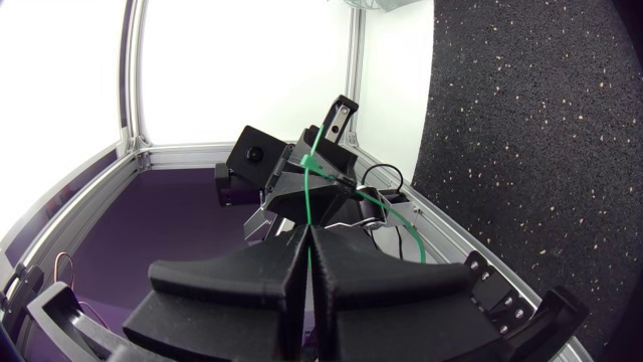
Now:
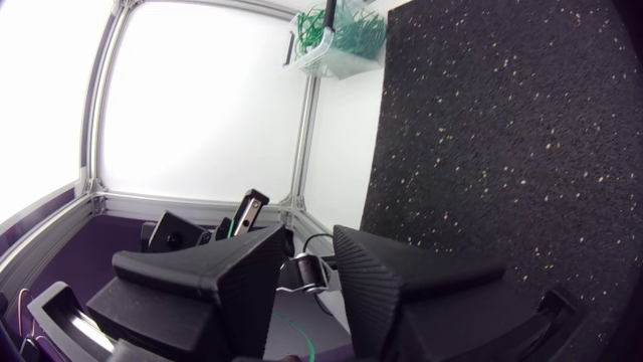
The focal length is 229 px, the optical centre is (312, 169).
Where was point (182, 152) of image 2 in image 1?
[227, 95]
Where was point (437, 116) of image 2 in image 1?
[493, 44]
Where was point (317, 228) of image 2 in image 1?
[372, 162]
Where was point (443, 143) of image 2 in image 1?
[502, 71]
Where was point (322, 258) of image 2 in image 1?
[380, 192]
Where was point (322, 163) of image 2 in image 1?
[374, 96]
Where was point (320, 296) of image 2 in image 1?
[375, 232]
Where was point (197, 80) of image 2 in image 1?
[236, 24]
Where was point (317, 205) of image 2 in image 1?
[370, 140]
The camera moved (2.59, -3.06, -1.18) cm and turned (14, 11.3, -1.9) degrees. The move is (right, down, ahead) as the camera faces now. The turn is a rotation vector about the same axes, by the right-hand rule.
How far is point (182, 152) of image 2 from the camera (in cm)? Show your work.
In image 1: (227, 95)
Lens distortion: too large to triangulate
Depth by eye ≈ 65.8 cm
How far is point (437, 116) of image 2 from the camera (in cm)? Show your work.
In image 1: (493, 44)
Lens distortion: too large to triangulate
Depth by eye ≈ 33.0 cm
